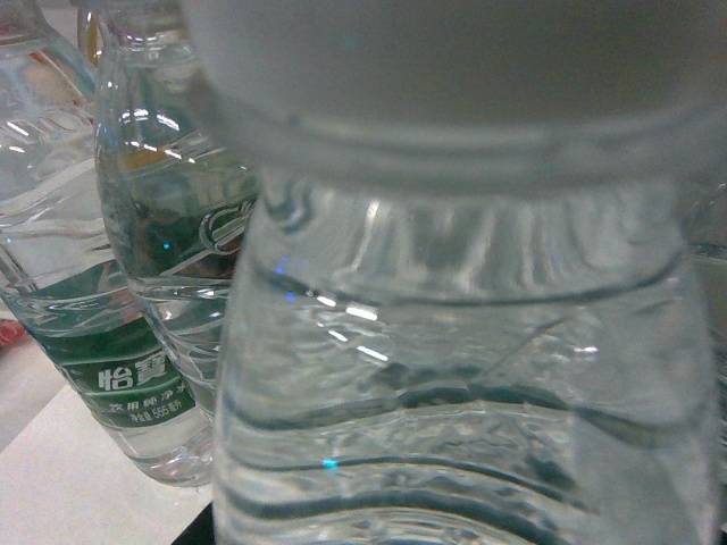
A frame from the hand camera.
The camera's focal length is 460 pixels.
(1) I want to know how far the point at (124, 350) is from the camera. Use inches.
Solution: 6.0
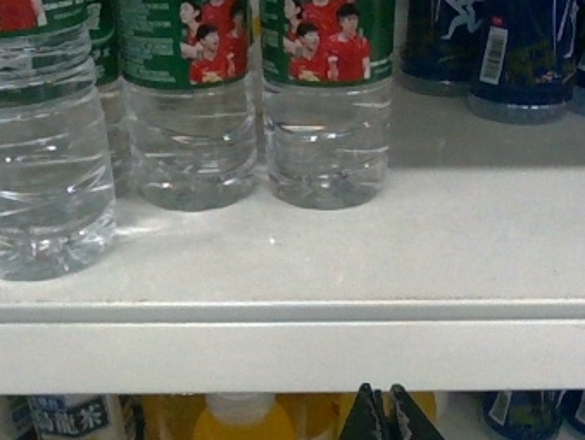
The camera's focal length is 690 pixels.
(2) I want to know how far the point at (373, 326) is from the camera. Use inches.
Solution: 10.4
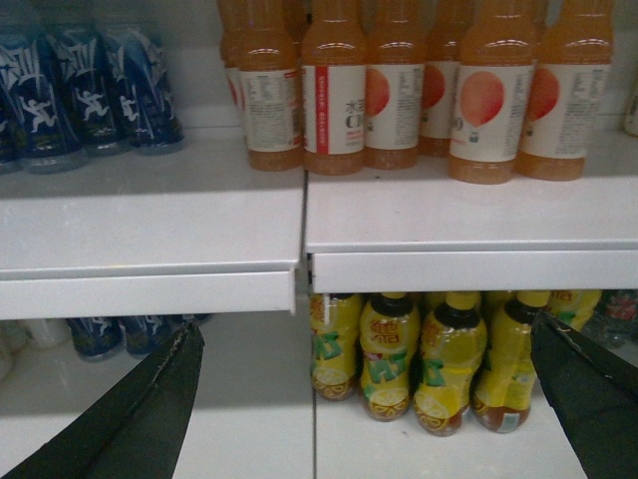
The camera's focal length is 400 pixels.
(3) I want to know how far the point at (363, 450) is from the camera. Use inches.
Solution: 18.8
